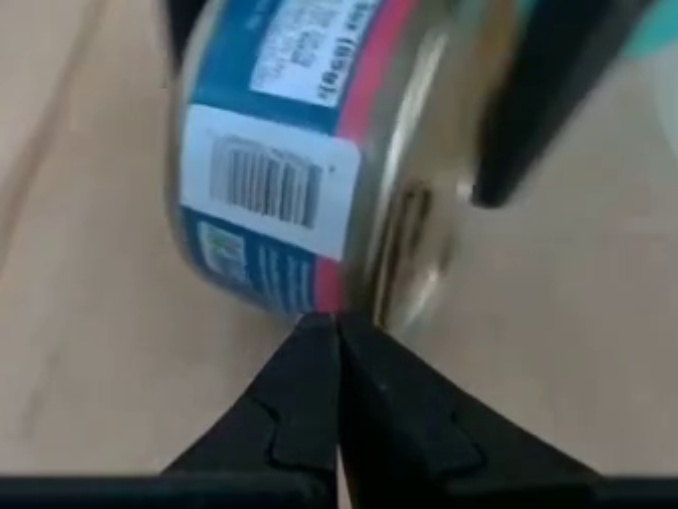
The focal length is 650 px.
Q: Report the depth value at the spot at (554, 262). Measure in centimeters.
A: 17.4 cm
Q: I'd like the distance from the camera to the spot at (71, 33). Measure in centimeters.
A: 22.9 cm
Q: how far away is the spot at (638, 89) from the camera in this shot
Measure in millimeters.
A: 210 mm
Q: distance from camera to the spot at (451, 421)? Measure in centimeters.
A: 7.0 cm
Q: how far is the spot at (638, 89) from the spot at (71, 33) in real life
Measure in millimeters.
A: 194 mm
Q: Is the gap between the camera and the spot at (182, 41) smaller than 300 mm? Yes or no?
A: Yes
